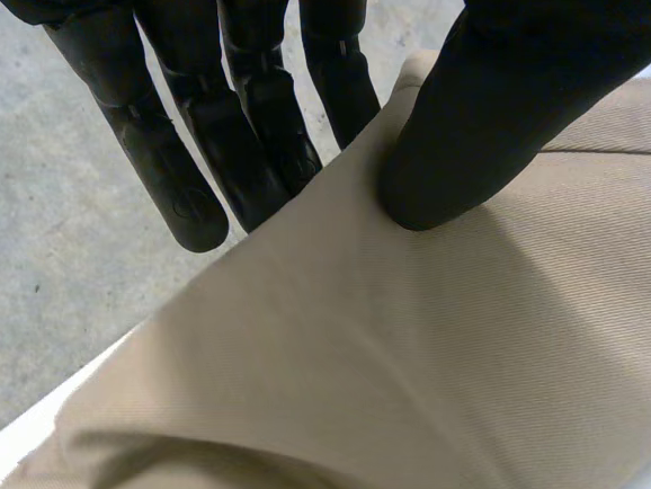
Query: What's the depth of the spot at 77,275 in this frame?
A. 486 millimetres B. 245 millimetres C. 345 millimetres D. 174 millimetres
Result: A
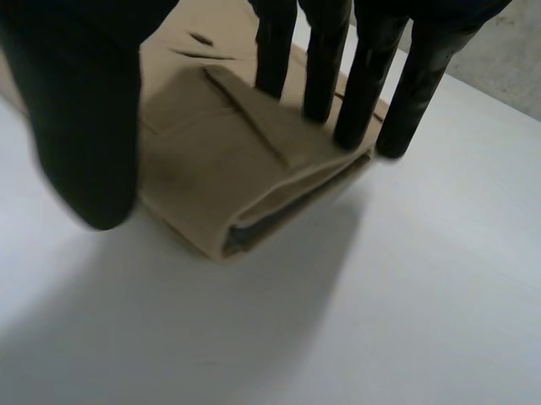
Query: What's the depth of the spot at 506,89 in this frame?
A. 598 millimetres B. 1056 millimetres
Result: A
